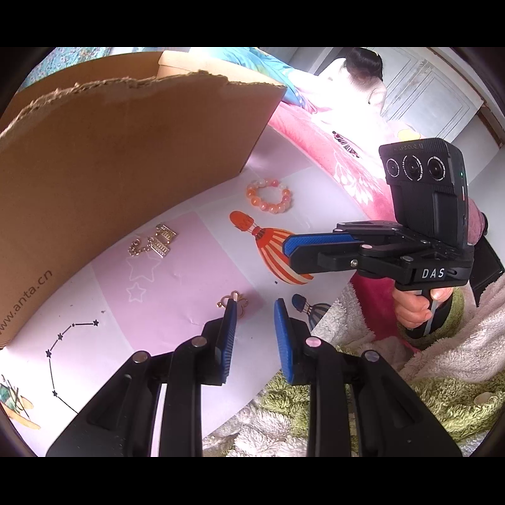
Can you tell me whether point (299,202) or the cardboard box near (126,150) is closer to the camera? cardboard box near (126,150)
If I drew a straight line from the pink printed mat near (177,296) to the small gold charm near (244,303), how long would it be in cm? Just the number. 4.7
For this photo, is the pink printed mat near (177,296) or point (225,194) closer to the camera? pink printed mat near (177,296)
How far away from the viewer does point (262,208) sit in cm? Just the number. 17.9
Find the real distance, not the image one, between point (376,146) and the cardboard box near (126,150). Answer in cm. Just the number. 56.1
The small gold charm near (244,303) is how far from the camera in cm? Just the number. 13.4
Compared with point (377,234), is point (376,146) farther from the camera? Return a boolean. True
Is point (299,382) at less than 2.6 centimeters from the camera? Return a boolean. False
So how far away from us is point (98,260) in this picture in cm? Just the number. 10.1
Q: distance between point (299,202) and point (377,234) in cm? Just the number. 10.0
